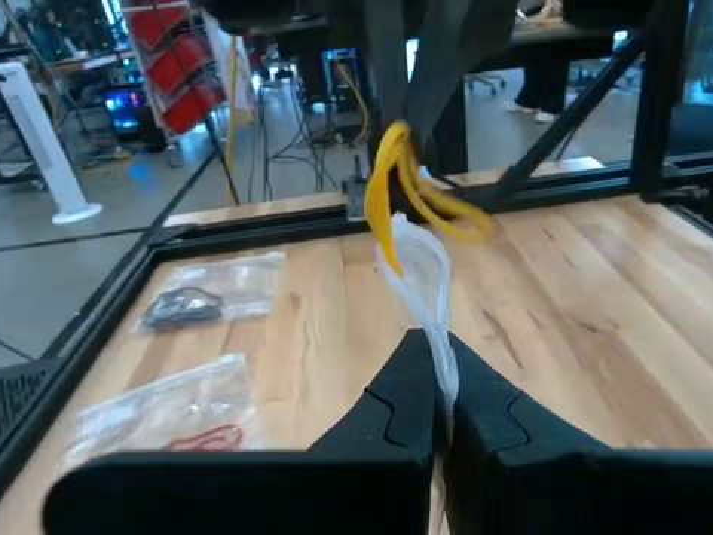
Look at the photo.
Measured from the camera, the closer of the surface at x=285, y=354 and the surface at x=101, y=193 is the surface at x=285, y=354.
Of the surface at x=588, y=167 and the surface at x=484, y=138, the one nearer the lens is the surface at x=588, y=167.
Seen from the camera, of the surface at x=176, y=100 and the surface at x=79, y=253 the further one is the surface at x=176, y=100.
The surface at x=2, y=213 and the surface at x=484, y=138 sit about 3.7 m from each other.
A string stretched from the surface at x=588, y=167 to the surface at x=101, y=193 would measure 3.9 m.
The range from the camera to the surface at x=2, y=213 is 3.8 m.
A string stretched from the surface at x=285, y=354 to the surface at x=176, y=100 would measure 3.8 m.
